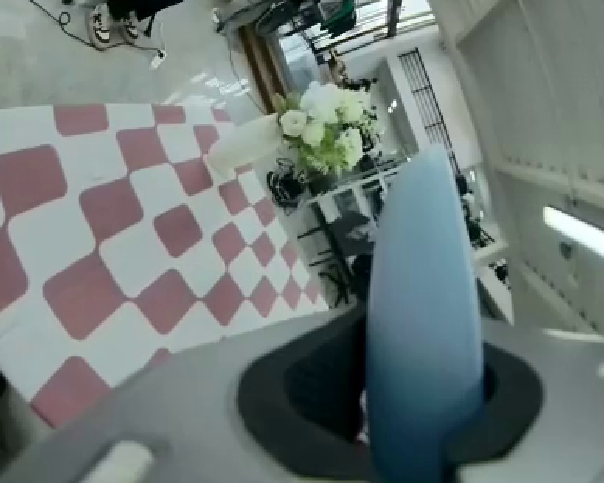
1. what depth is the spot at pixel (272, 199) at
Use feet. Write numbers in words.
Seven feet
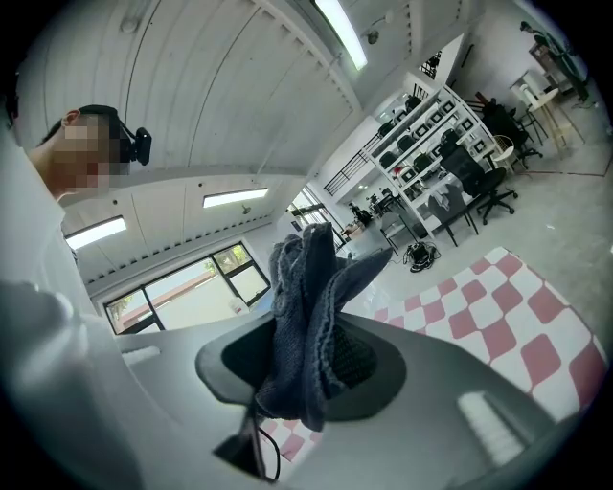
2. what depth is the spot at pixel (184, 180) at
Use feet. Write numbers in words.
Five feet
